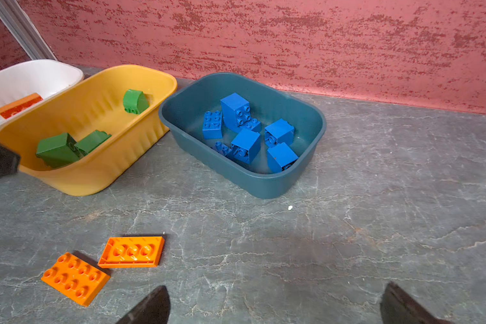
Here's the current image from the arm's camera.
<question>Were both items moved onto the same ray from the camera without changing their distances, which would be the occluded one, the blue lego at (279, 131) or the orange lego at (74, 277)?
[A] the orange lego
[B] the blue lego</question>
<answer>B</answer>
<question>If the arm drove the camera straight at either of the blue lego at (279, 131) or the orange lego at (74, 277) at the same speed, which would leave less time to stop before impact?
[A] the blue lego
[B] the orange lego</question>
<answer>B</answer>
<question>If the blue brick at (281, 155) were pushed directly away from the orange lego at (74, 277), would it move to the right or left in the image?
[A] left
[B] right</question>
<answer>B</answer>
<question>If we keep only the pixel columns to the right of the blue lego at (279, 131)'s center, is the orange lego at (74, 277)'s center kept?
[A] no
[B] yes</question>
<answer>A</answer>
